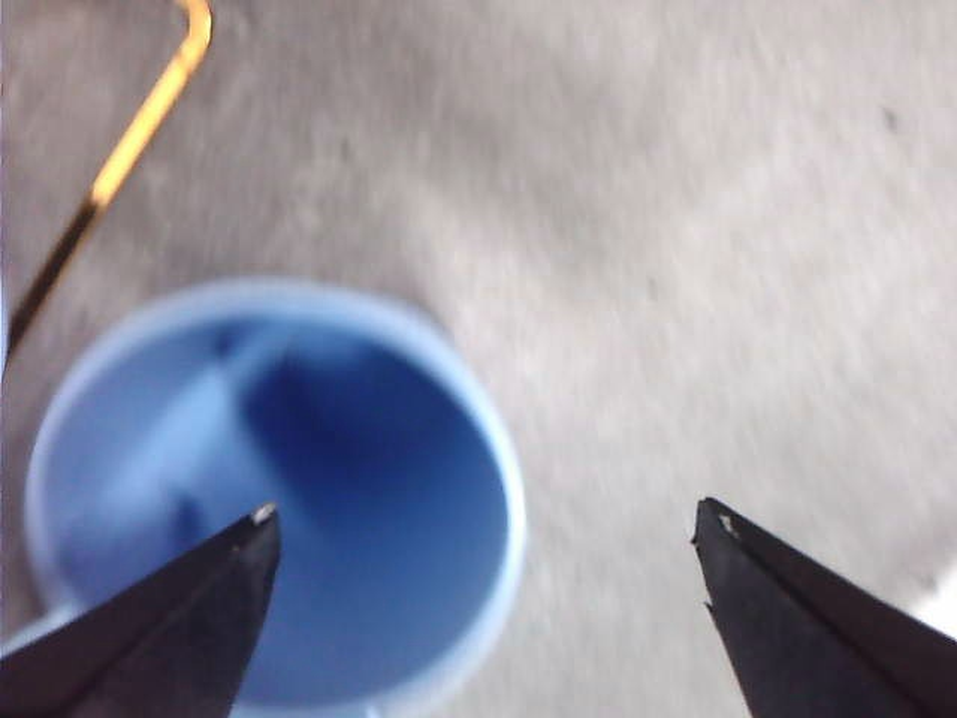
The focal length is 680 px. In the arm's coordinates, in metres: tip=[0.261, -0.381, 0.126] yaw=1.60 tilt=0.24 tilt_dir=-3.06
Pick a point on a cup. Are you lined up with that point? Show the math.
Cup: at (361, 450)
Going straight down, the gripper lands at: (497, 413)
Gap right in the picture ≈ -0.044 m
Gap up in the picture ≈ -0.012 m
Picture right, in the arm's axes = (cos(yaw), sin(yaw)) = (cos(1.60), sin(1.60)) = (-0.029, 1.000)
Picture up, in the arm's axes = (-sin(yaw), cos(yaw)) = (-1.000, -0.029)
Move = gap right × picture right + gap up × picture up = -0.044 × (-0.029, 1.000) + (-0.012) × (-1.000, -0.029) = (0.013, -0.044) m
Goal = tip + move = (0.261, -0.381) + (0.013, -0.044) = (0.274, -0.425) m
Length of the move = √(0.013² + (-0.044)²) = 0.046 m
Lined up (within 0.02 m)? 0.046 ≥ 0.02, so no
